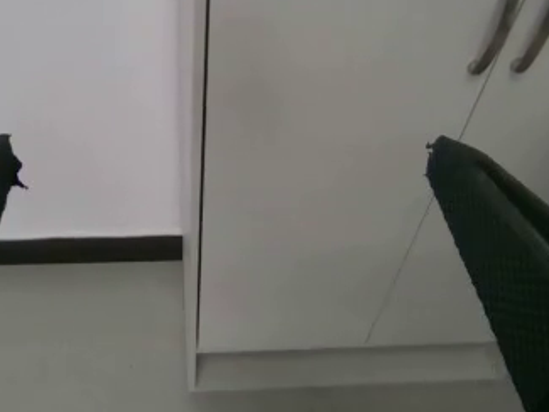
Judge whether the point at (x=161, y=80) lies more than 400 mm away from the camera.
Yes.

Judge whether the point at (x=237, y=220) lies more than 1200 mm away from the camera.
No.

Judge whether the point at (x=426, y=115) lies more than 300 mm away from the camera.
Yes.

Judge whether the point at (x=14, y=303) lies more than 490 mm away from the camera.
Yes.

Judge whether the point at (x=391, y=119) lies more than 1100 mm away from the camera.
No.

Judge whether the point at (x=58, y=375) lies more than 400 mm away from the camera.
Yes.

